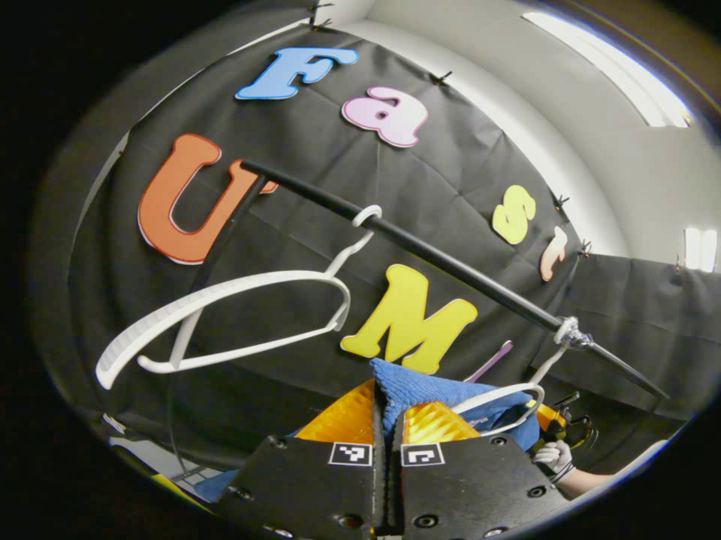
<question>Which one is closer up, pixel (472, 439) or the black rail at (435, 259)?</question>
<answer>Pixel (472, 439) is closer to the camera.</answer>
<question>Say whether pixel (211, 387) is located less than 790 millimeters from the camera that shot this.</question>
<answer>yes</answer>
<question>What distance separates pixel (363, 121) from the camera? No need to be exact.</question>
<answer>482 millimeters.</answer>
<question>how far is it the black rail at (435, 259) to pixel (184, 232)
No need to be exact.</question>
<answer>Straight line: 491 millimeters.</answer>
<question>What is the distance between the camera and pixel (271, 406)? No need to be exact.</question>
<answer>Somewhere near 504 millimeters.</answer>
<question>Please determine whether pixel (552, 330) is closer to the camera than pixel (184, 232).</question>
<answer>yes</answer>
